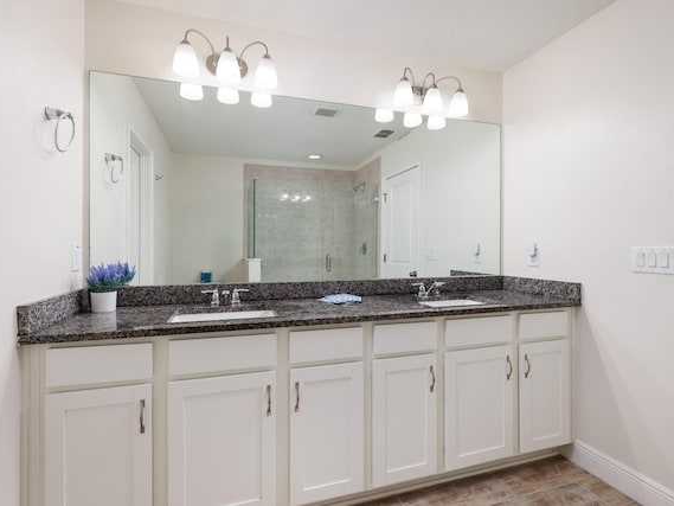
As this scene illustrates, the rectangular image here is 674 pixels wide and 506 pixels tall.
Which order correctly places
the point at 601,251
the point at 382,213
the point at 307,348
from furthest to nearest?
the point at 382,213, the point at 601,251, the point at 307,348

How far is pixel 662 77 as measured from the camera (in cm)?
156

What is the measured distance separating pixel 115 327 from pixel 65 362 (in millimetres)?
179

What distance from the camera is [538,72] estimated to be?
2185 millimetres

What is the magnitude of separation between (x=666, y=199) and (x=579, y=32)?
1030 millimetres

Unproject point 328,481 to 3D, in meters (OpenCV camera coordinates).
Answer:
(-0.04, 0.97, 1.52)

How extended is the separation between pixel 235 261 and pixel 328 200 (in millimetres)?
655

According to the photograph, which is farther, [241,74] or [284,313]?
[241,74]

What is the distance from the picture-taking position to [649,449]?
1.63 m

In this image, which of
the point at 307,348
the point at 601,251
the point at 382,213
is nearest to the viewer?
the point at 307,348

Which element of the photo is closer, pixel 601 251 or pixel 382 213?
pixel 601 251

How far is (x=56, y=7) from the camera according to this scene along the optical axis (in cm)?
142

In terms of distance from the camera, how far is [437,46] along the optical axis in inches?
83.9

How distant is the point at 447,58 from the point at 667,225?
1.51m

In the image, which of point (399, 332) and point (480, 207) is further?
point (480, 207)

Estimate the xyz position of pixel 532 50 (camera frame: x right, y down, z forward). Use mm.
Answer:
(1185, -1230, 2177)

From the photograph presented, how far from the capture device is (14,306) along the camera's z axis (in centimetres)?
117

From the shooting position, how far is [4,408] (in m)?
1.11

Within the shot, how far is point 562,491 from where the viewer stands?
1.74 m

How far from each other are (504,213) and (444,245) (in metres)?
0.47

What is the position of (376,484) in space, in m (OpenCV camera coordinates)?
(0.17, 1.03, 1.59)

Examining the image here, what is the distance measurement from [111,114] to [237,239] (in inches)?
33.9

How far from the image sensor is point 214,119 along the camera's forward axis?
1953 mm
